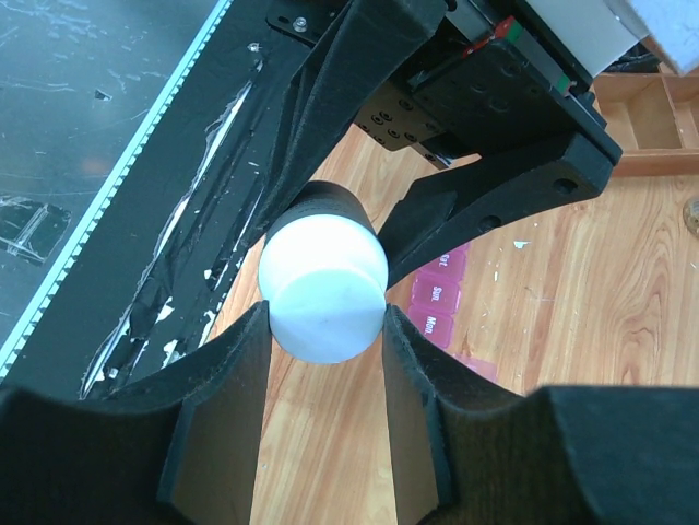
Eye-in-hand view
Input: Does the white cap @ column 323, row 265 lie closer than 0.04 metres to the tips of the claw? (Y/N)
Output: Y
